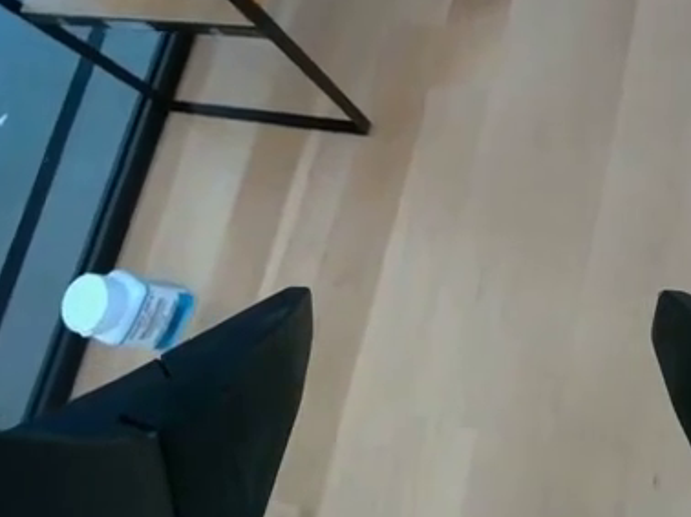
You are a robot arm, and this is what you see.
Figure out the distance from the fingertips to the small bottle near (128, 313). Around 37.5 centimetres
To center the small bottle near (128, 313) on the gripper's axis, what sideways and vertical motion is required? Left 22.1 centimetres / down 14.5 centimetres
